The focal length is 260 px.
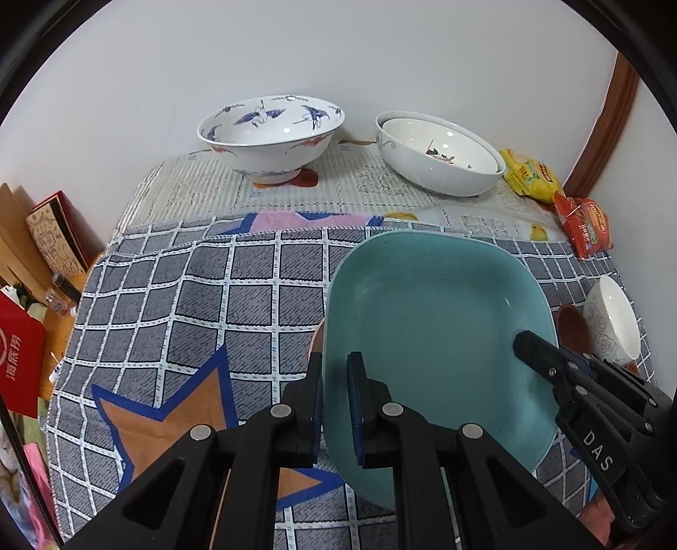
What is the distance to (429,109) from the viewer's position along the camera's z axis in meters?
0.34

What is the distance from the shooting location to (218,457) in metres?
0.06

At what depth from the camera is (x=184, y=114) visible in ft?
0.95

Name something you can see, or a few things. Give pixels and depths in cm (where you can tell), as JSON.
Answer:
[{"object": "blue crane-pattern bowl", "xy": [271, 140]}, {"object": "red box", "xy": [19, 364]}, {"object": "teal square plate", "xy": [432, 317], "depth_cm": 14.7}, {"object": "grey checked cloth", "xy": [203, 305], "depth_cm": 19.3}]

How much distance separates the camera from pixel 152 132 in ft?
0.97

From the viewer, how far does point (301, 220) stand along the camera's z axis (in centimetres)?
24.8

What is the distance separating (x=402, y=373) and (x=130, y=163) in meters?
0.54

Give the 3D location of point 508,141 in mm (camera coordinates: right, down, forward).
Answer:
(368, -323, 386)

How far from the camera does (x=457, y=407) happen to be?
5.02 inches

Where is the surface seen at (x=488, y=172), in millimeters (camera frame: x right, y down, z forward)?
(226, -178, 301)

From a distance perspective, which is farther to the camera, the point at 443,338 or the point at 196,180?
the point at 196,180

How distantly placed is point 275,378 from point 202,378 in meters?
0.05

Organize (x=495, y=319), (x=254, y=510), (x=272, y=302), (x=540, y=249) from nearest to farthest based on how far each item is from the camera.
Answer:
1. (x=254, y=510)
2. (x=495, y=319)
3. (x=272, y=302)
4. (x=540, y=249)

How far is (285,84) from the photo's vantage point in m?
0.29

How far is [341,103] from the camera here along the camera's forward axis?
33.2 cm

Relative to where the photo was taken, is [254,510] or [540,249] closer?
[254,510]

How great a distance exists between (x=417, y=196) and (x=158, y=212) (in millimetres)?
334

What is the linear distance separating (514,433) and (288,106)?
1.459 feet
